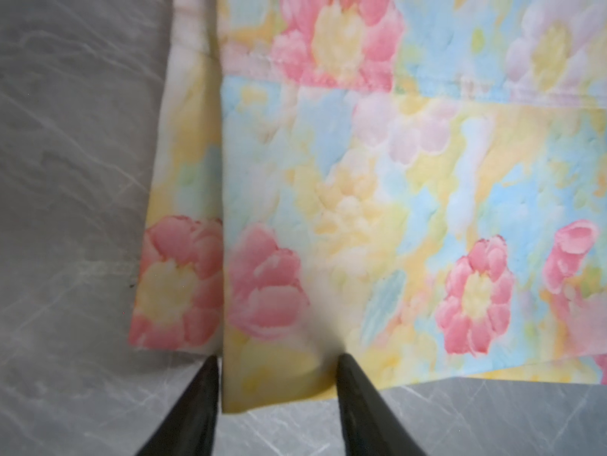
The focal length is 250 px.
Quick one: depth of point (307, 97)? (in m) 0.083 m
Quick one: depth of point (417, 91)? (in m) 0.094 m
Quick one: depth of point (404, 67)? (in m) 0.092 m
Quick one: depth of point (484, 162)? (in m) 0.108 m
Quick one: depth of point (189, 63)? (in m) 0.077 m
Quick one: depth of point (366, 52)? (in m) 0.087 m
